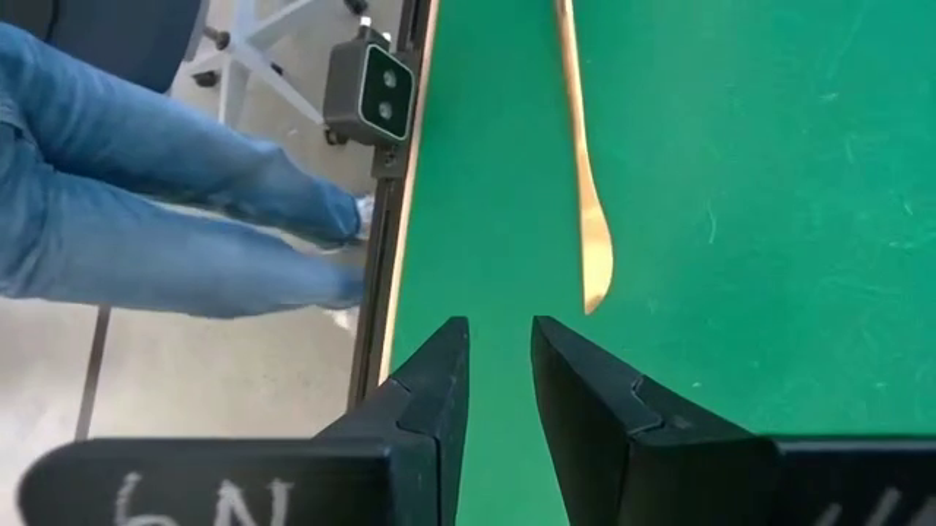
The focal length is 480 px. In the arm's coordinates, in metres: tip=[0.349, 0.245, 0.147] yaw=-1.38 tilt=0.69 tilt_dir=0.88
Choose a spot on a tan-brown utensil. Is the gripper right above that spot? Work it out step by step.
Tan-brown utensil: pixel (593, 224)
Where the gripper would land: (623, 341)
Gap right in the picture ≈ -0.011 m
Gap up in the picture ≈ 0.059 m
Picture right, in the arm's axes = (cos(yaw), sin(yaw)) = (cos(-1.38), sin(-1.38)) = (0.190, -0.982)
Picture up, in the arm's axes = (-sin(yaw), cos(yaw)) = (0.982, 0.190)
Move = gap right · picture right + gap up · picture up = -0.011 · (0.190, -0.982) + 0.059 · (0.982, 0.190) = (0.056, 0.022) m
Goal = tip + move = (0.349, 0.245) + (0.056, 0.022) = (0.405, 0.267) m
Length of the move = √(0.056² + 0.022²) = 0.060 m
Lined up (within 0.02 m)? 0.060 ≥ 0.02, so no
